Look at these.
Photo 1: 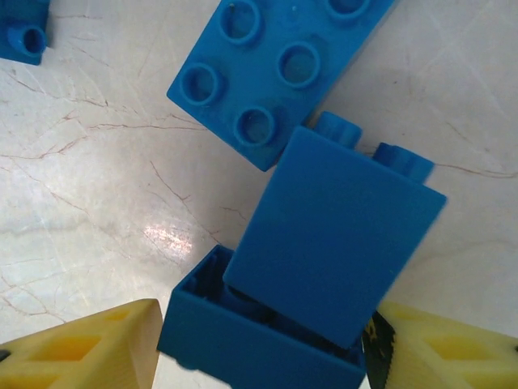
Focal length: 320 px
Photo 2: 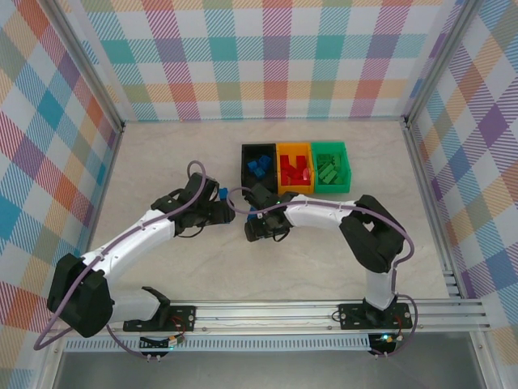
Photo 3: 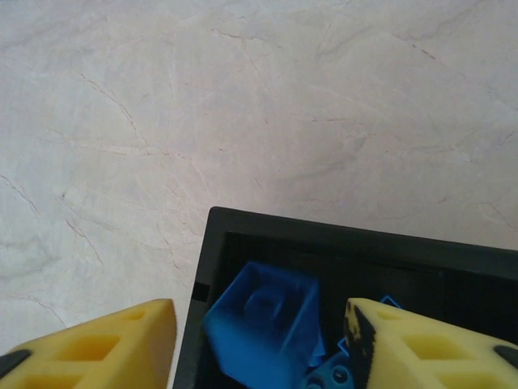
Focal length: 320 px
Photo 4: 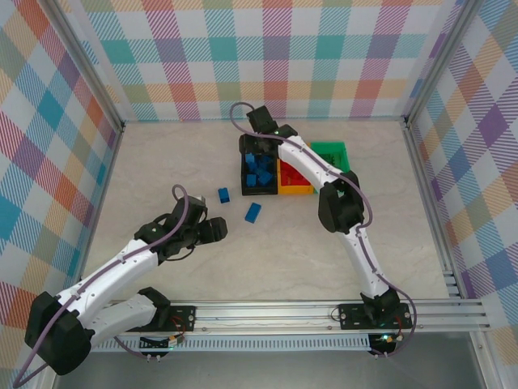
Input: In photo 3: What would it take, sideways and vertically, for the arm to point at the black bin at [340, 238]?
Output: right by 3.0 cm; up by 0.6 cm
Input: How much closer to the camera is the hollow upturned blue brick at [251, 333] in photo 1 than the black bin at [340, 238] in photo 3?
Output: 4.6 cm
